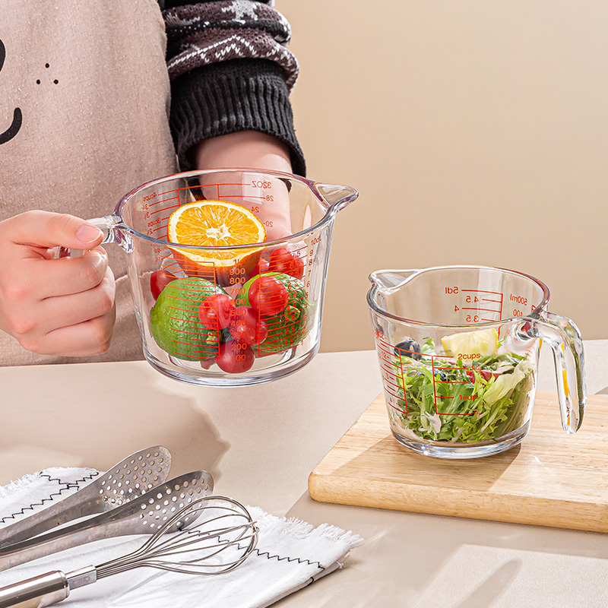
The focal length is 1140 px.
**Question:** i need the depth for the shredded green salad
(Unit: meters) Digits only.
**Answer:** 0.771

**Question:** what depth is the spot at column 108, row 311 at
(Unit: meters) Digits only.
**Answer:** 0.855

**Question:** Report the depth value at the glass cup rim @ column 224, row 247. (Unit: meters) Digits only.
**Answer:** 0.708

